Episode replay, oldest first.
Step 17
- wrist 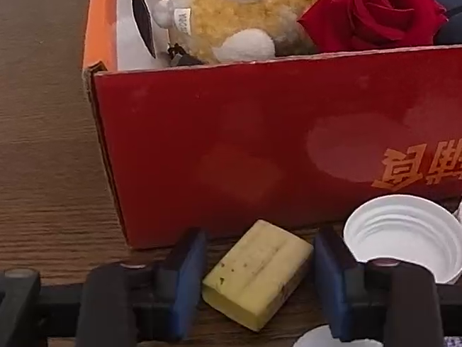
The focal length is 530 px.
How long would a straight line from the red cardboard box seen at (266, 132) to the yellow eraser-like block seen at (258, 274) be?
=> 4.1 cm
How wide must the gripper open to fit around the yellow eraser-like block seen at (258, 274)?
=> 2.2 cm
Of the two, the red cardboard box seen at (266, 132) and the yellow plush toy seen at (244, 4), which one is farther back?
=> the yellow plush toy
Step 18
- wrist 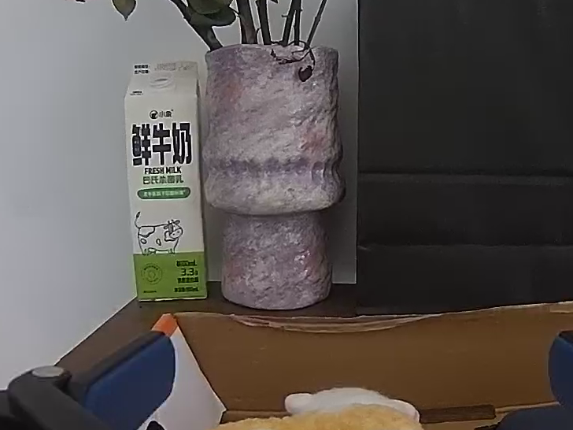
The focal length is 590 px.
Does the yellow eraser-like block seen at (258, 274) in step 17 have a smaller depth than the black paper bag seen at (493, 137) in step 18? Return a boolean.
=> true
